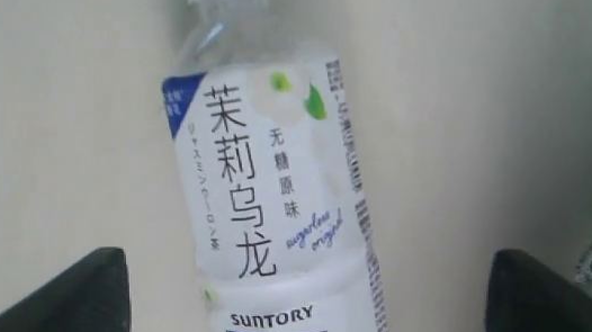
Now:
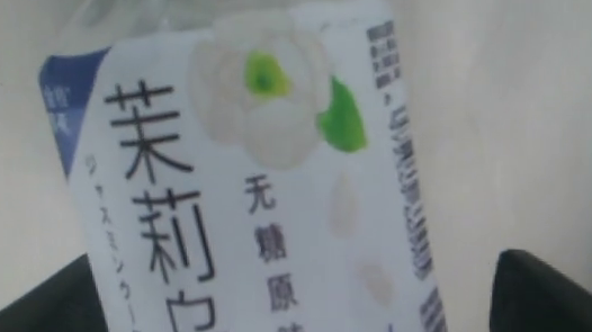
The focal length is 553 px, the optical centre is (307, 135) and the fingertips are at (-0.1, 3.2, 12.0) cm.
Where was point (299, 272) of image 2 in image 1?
[295, 175]
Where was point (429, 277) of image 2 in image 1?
[360, 192]
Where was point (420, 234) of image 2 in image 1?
[355, 168]
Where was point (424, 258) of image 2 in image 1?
[357, 181]
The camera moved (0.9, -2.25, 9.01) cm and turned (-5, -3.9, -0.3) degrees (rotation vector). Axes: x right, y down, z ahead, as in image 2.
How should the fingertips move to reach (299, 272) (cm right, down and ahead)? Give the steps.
Match in image 1: (295, 175)
Lens distortion: small
With the camera's turn undone = (295, 175) rotated by (5, 3.9, 0.3) degrees = (333, 127)
Parallax in y = 127 - 272 = -145 px
Pixels from centre = 127 - 135 = -8 px
Depth = (focal length * move down - pixels from centre * move ahead) / parallax = (553 * (-2.25) - (-8) * 9.01) / (-145) = (-1244.25 - (-72.08)) / (-145) = -1172.17 / (-145) = 8.1 cm
Right of the camera = (x - centre x) * depth / focal length = (299 - 307) * 8.1 / 553 = -0.1 cm
Down from the camera = (y - centre y) * depth / focal length = (272 - 135) * 8.1 / 553 = 2.0 cm
From the fingertips = (right, down, depth) - fingertips = (-0.1, 2.0, 8.1) - (-0.1, 3.2, 12.0) = (0.0, -1.2, -3.9) cm
If I closed now, would that point be between the fingertips? no
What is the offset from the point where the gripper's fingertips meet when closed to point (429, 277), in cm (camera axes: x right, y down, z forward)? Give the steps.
Match in image 1: (360, 192)
Lens distortion: small
With the camera's turn undone = (360, 192) rotated by (5, 3.9, 0.3) degrees = (398, 144)
Parallax in y = 144 - 277 = -133 px
Pixels from centre = 144 - 135 = 9 px
Depth = (focal length * move down - pixels from centre * move ahead) / parallax = (553 * (-2.25) - 9 * 9.01) / (-133) = (-1244.25 - 81.09) / (-133) = -1325.34 / (-133) = 10.0 cm
Right of the camera = (x - centre x) * depth / focal length = (429 - 307) * 10.0 / 553 = 2.2 cm
Down from the camera = (y - centre y) * depth / focal length = (277 - 135) * 10.0 / 553 = 2.6 cm
From the fingertips = (right, down, depth) - fingertips = (2.2, 2.6, 10.0) - (-0.1, 3.2, 12.0) = (2.3, -0.6, -2.0) cm
If I closed now, would that point be between the fingertips? maybe
